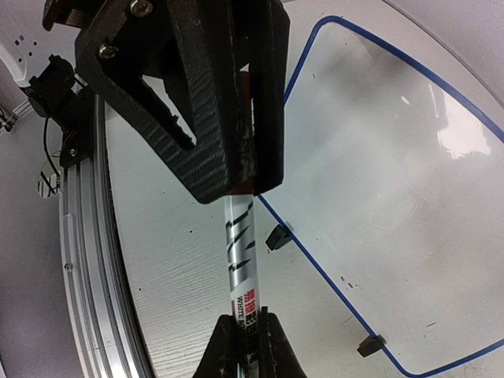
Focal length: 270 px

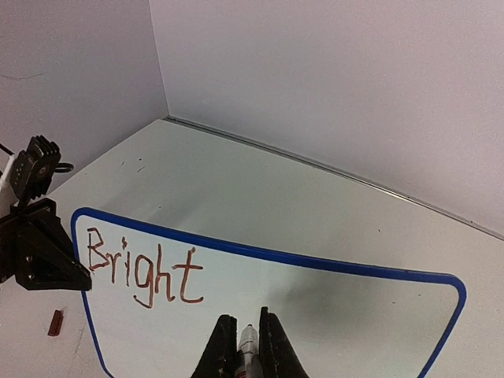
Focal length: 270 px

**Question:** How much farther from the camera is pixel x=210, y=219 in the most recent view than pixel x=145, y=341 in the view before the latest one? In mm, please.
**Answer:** 169

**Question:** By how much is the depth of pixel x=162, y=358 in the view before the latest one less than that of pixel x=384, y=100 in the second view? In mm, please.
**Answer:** 142

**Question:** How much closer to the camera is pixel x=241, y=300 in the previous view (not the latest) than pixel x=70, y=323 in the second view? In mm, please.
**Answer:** 219

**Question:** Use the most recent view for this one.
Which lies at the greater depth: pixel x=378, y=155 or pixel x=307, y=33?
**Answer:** pixel x=378, y=155

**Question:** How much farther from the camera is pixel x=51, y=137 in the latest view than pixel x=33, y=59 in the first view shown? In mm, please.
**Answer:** 213

